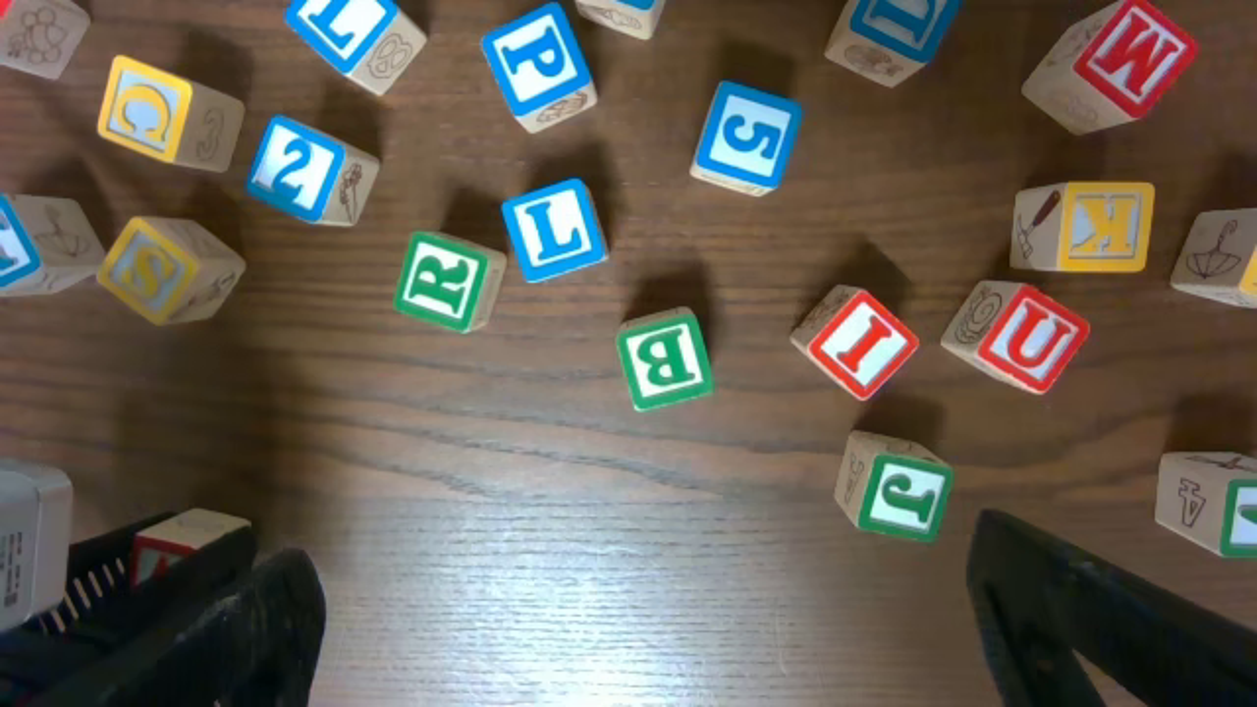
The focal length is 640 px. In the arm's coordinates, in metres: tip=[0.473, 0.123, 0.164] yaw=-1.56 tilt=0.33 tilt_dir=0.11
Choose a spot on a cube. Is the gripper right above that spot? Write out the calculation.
Cube: at (177, 120)
Where the gripper would land: (636, 409)
Error right in the picture ~ -0.164 m
Error up in the picture ~ 0.102 m
Picture right, in the arm's axes = (cos(yaw), sin(yaw)) = (cos(-1.56), sin(-1.56)) = (0.011, -1.000)
Picture up, in the arm's axes = (-sin(yaw), cos(yaw)) = (1.000, 0.011)
Move = error right * picture right + error up * picture up = -0.164 * (0.011, -1.000) + 0.102 * (1.000, 0.011) = (0.100, 0.165) m
New position = tip + move = (0.473, 0.123) + (0.100, 0.165) = (0.573, 0.288) m
Length of the move = sqrt(0.100**2 + 0.165**2) = 0.193 m
Lined up (within 0.02 m)? 0.193 >= 0.02, so no
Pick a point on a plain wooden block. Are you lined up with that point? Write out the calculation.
Plain wooden block: at (1206, 480)
Where the gripper would land: (636, 409)
Error right in the picture ~ 0.213 m
Error up in the picture ~ -0.026 m
Picture right, in the arm's axes = (cos(yaw), sin(yaw)) = (cos(-1.56), sin(-1.56)) = (0.011, -1.000)
Picture up, in the arm's axes = (-sin(yaw), cos(yaw)) = (1.000, 0.011)
Move = error right * picture right + error up * picture up = 0.213 * (0.011, -1.000) + (-0.026) * (1.000, 0.011) = (-0.024, -0.213) m
New position = tip + move = (0.473, 0.123) + (-0.024, -0.213) = (0.449, -0.090) m
Length of the move = sqrt((-0.024)**2 + (-0.213)**2) = 0.214 m
Lined up (within 0.02 m)? 0.214 >= 0.02, so no
